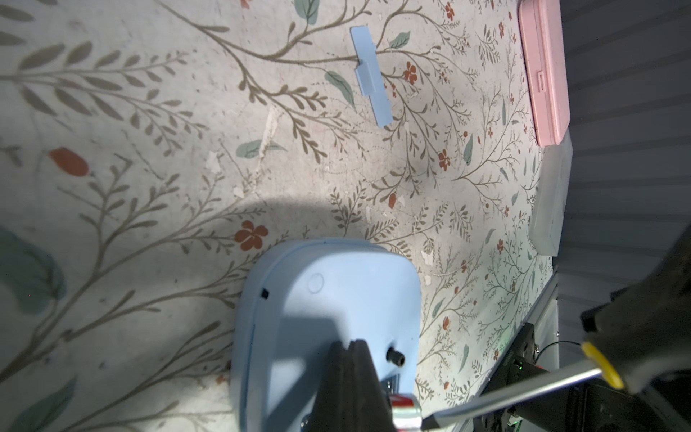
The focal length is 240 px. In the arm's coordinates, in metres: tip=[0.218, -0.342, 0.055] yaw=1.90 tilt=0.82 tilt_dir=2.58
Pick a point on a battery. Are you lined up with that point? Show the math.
Battery: at (406, 408)
Going straight down, the gripper lands at: (294, 319)
Error right in the image ≈ 0.020 m
Error up in the image ≈ -0.022 m
Image right, in the arm's axes = (cos(yaw), sin(yaw)) = (cos(1.90), sin(1.90)) = (-0.323, 0.946)
Image up, in the arm's axes = (-sin(yaw), cos(yaw)) = (-0.946, -0.323)
Move = error right × image right + error up × image up = 0.020 × (-0.323, 0.946) + (-0.022) × (-0.946, -0.323) = (0.014, 0.026) m
Target = tip + move = (0.218, -0.342) + (0.014, 0.026) = (0.232, -0.316) m
Length of the move = √(0.014² + 0.026²) = 0.030 m
Lined up (within 0.02 m)? 0.030 ≥ 0.02, so no
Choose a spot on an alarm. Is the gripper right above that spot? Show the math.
Alarm: at (328, 295)
Going straight down, the gripper lands at: (294, 319)
Error right in the image ≈ -0.008 m, ignoring height (the point only appears right of the landing spot because of the viewpoint)
Error up in the image ≈ 0.023 m
Image right, in the arm's axes = (cos(yaw), sin(yaw)) = (cos(1.90), sin(1.90)) = (-0.323, 0.946)
Image up, in the arm's axes = (-sin(yaw), cos(yaw)) = (-0.946, -0.323)
Move = error right × image right + error up × image up = -0.008 × (-0.323, 0.946) + 0.023 × (-0.946, -0.323) = (-0.019, -0.015) m
Target = tip + move = (0.218, -0.342) + (-0.019, -0.015) = (0.199, -0.357) m
Length of the move = √((-0.019)² + (-0.015)²) = 0.024 m
Lined up (within 0.02 m)? 0.024 ≥ 0.02, so no
